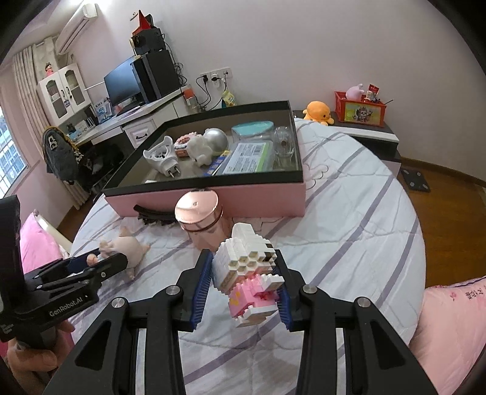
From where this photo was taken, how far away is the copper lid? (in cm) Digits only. 16.6
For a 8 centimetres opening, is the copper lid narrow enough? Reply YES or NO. YES.
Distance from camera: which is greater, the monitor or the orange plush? monitor
